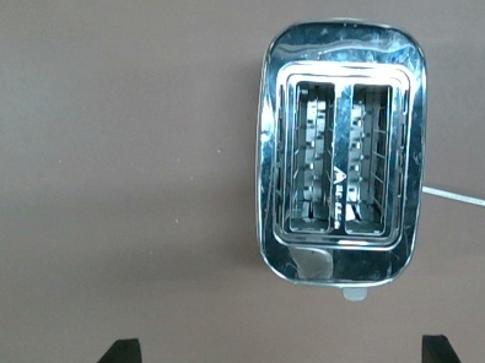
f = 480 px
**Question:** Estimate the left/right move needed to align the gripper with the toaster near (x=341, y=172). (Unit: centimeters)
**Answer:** right 4 cm

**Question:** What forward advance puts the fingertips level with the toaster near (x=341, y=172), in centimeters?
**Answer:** approx. 29 cm

